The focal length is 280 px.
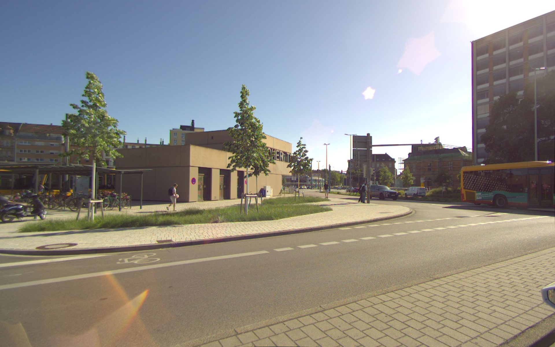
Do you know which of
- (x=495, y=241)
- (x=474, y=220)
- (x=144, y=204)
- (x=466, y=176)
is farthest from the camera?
(x=466, y=176)

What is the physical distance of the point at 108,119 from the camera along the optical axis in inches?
442

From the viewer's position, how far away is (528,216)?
42.0ft

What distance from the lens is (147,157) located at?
82.3ft

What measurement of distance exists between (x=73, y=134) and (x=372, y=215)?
1233 centimetres

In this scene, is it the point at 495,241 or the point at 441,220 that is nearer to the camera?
the point at 495,241

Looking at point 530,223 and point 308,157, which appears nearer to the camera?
point 530,223

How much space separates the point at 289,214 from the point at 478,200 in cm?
1726

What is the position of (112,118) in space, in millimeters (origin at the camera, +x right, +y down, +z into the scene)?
(-6852, -2229, 11676)

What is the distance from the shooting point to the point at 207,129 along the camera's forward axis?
111ft

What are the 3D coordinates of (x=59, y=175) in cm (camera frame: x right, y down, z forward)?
(-1744, -3, 2251)

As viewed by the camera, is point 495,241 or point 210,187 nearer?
point 495,241

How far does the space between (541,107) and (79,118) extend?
54.6m

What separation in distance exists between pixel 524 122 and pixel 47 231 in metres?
60.2

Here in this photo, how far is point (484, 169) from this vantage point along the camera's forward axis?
21.8 meters

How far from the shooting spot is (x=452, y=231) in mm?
8722

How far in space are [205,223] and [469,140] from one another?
82.5 m

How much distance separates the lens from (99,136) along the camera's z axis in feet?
37.5

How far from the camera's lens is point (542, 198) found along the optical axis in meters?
17.8

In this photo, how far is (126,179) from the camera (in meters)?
26.1

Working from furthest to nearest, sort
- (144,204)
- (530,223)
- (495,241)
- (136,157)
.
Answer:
1. (136,157)
2. (144,204)
3. (530,223)
4. (495,241)

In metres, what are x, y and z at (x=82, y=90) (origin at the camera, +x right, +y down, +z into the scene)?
(-7.77, -3.21, 11.23)

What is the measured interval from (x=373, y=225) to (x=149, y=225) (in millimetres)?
7821
